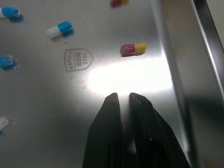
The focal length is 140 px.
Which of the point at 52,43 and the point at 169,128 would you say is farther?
the point at 52,43

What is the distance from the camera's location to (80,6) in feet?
0.402

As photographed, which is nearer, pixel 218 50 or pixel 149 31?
pixel 218 50

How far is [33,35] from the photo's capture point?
11.7cm

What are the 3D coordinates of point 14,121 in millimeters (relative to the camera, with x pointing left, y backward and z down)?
(73, -100, 27)

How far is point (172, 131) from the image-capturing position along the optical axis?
0.213 ft

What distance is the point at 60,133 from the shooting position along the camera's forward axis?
0.097 m

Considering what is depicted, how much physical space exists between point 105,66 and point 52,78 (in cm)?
4.2

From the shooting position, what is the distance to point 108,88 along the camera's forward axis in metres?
0.105

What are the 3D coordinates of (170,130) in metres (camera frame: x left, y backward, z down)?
(-0.027, -0.065, 0.021)

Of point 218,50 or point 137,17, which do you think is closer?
point 218,50

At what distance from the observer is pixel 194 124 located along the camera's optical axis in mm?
89

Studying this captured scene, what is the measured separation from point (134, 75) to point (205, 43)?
0.050 meters

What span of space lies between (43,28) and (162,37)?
10.2 centimetres

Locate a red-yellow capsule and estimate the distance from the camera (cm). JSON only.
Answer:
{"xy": [133, 48], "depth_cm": 10.6}

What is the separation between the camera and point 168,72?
10.6 centimetres

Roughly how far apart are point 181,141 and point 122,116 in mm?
42

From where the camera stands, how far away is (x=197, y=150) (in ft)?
0.293
